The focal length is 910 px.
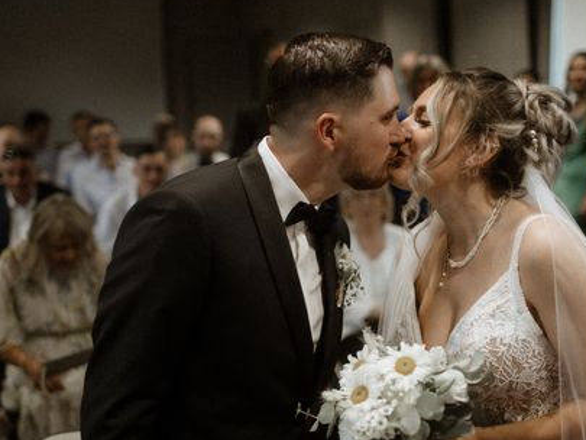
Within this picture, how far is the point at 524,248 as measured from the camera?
1866 mm

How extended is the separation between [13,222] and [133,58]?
368 inches

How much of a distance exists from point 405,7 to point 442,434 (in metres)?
8.98

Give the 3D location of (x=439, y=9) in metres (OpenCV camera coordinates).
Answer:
(1.61, -2.32, 9.97)

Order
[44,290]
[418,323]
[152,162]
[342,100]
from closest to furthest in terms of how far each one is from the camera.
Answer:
[342,100]
[418,323]
[44,290]
[152,162]

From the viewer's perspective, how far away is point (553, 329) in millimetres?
1824

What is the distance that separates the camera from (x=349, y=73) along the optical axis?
1.74 metres

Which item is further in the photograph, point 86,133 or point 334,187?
point 86,133

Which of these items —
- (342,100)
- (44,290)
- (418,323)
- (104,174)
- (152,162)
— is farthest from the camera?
(104,174)

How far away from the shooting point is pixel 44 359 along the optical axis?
4.01 m

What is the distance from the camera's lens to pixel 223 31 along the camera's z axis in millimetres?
15751

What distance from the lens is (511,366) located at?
73.6 inches

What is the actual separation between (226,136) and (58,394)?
12588mm

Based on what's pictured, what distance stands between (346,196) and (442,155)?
250cm

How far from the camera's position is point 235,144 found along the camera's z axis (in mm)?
6631

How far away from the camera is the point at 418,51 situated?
33.2 ft

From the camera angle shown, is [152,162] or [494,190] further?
[152,162]

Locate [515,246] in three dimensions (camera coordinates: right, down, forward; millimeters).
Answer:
(467, 56, 1883)

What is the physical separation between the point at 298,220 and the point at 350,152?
6.7 inches

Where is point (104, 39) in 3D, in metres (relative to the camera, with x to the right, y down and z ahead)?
(-2.82, -2.70, 13.77)

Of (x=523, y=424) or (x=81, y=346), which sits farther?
(x=81, y=346)

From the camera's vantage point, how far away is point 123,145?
46.8 feet

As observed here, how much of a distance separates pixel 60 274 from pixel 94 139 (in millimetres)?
3601
